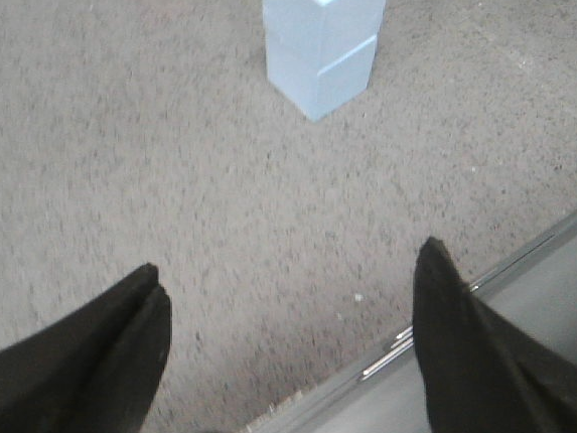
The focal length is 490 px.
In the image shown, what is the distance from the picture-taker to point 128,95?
0.400 m

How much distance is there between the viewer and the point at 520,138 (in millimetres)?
386

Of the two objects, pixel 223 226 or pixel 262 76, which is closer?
pixel 223 226

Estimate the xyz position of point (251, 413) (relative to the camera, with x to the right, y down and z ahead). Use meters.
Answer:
(-0.021, 0.114, 0.295)

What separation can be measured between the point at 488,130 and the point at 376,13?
0.135 m

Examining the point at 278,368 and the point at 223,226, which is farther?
the point at 223,226

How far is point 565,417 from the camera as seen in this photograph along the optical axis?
6.7 cm

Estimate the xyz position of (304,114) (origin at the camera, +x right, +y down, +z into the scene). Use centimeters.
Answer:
(1.3, -8.2, 39.2)

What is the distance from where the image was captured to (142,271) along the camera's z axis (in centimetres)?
10.3

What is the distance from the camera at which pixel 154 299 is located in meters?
0.101

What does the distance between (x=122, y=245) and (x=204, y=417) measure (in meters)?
0.125

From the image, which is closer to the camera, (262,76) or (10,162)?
(10,162)

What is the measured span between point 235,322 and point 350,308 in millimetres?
75

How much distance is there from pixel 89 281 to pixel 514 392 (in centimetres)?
30.3

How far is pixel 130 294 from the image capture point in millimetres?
95

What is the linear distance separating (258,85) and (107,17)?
156mm

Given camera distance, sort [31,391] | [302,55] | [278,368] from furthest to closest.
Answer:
[302,55], [278,368], [31,391]

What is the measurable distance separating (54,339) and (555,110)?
0.423 m

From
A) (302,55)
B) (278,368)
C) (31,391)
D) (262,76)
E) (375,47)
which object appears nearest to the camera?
(31,391)

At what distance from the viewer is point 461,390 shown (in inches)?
3.60

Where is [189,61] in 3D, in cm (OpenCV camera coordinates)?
(-8.4, -13.1, 41.7)

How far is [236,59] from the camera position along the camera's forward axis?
41.8cm

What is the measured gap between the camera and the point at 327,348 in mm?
312
